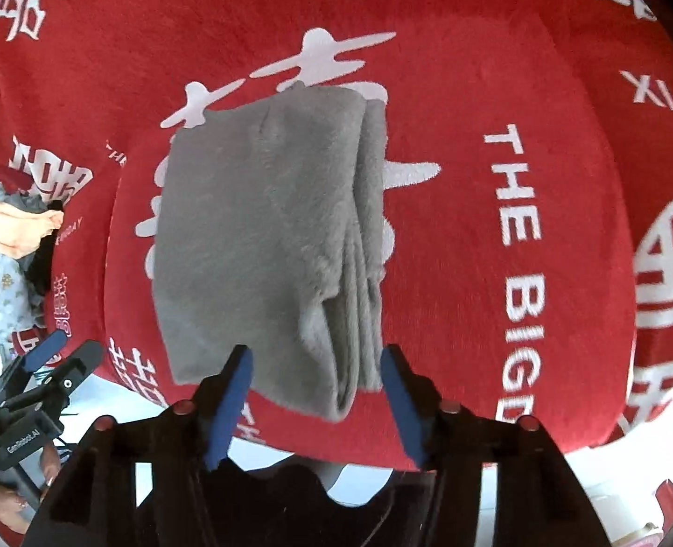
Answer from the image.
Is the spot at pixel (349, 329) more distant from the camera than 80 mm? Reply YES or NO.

YES.

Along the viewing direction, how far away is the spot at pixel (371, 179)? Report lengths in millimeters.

About 195 mm from the camera.

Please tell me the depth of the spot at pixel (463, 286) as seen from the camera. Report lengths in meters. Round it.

0.19 m from the camera.

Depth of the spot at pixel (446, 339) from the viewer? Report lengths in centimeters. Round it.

The depth is 20 cm.

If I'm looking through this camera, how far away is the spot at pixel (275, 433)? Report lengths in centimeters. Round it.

The camera is 27 cm from the spot at pixel (275, 433).

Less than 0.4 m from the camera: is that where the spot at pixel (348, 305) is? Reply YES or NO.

YES.

